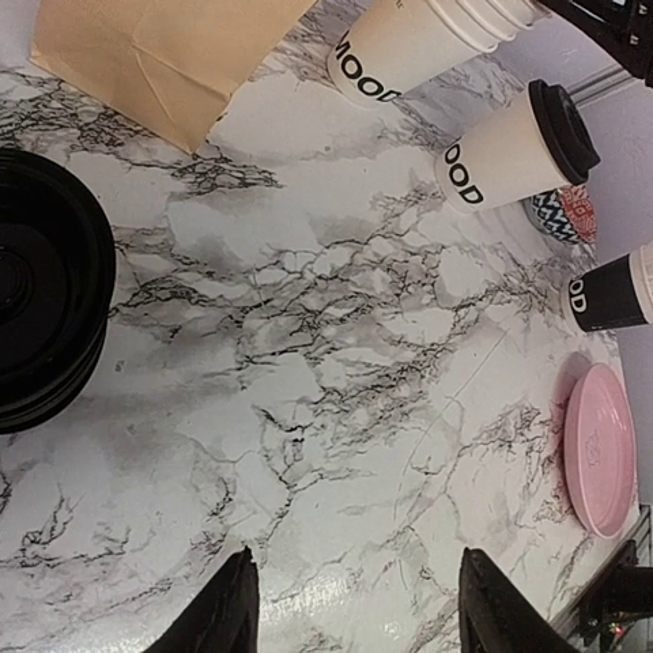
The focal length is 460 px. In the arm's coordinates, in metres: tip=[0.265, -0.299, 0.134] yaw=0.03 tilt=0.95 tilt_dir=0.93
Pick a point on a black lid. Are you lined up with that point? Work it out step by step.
Black lid: pixel (561, 125)
Where the gripper would land, going straight down: (175, 512)
Error right in the image ≈ 0.202 m
Error up in the image ≈ 0.245 m
Image right, in the arm's axes = (cos(yaw), sin(yaw)) = (cos(0.03), sin(0.03)) = (1.000, 0.030)
Image up, in the arm's axes = (-sin(yaw), cos(yaw)) = (-0.030, 1.000)
Move = error right × image right + error up × image up = 0.202 × (1.000, 0.030) + 0.245 × (-0.030, 1.000) = (0.195, 0.251) m
New position = tip + move = (0.265, -0.299) + (0.195, 0.251) = (0.460, -0.048) m
Length of the move = √(0.195² + 0.251²) = 0.318 m
Lined up (within 0.02 m)? 0.318 ≥ 0.02, so no
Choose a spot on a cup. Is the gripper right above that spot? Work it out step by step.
Cup: pixel (531, 150)
Where the gripper would land, going straight down: (175, 512)
Error right in the image ≈ 0.198 m
Error up in the image ≈ 0.233 m
Image right, in the arm's axes = (cos(yaw), sin(yaw)) = (cos(0.03), sin(0.03)) = (1.000, 0.030)
Image up, in the arm's axes = (-sin(yaw), cos(yaw)) = (-0.030, 1.000)
Move = error right × image right + error up × image up = 0.198 × (1.000, 0.030) + 0.233 × (-0.030, 1.000) = (0.191, 0.239) m
New position = tip + move = (0.265, -0.299) + (0.191, 0.239) = (0.456, -0.060) m
Length of the move = √(0.191² + 0.239²) = 0.306 m
Lined up (within 0.02 m)? 0.306 ≥ 0.02, so no
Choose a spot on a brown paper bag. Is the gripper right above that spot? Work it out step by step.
Brown paper bag: pixel (165, 61)
Where the gripper would land, going straight down: (175, 512)
Error right in the image ≈ -0.046 m
Error up in the image ≈ 0.188 m
Image right, in the arm's axes = (cos(yaw), sin(yaw)) = (cos(0.03), sin(0.03)) = (1.000, 0.030)
Image up, in the arm's axes = (-sin(yaw), cos(yaw)) = (-0.030, 1.000)
Move = error right × image right + error up × image up = -0.046 × (1.000, 0.030) + 0.188 × (-0.030, 1.000) = (-0.052, 0.187) m
New position = tip + move = (0.265, -0.299) + (-0.052, 0.187) = (0.213, -0.112) m
Length of the move = √((-0.052)² + 0.187²) = 0.194 m
Lined up (within 0.02 m)? 0.194 ≥ 0.02, so no
